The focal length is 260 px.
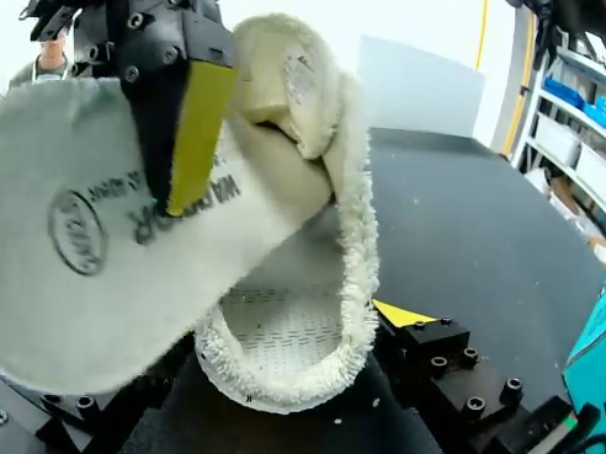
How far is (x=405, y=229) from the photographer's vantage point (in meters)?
0.187

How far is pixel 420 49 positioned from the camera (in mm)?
294

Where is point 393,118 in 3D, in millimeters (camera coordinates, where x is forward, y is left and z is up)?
(368, -145, 168)

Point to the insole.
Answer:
(73, 255)

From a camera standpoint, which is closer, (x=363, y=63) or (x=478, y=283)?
(x=478, y=283)

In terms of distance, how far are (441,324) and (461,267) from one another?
0.334 feet

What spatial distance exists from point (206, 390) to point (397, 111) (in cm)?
41.4

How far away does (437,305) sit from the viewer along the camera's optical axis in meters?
0.135

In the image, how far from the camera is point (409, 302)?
0.137 metres

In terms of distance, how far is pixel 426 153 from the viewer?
316mm

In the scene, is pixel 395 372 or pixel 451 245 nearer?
pixel 395 372

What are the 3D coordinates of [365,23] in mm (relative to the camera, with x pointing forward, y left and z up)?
(1203, -410, 1232)

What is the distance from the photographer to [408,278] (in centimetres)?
15.0

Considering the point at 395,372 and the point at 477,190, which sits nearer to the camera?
the point at 395,372

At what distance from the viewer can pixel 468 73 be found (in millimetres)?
330

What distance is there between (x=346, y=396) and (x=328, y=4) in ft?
5.556

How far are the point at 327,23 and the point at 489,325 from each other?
5.359 ft

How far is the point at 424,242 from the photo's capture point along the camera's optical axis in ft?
0.578
